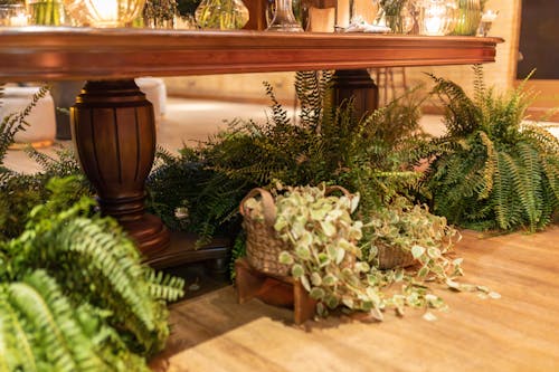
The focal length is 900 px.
The breadth of the wicker basket @ (268, 237) is about 1.0 feet.
The basket handle @ (265, 202) measures 0.3 feet across.
The length of the carved wooden table leg @ (119, 155) is about 1.7 feet.
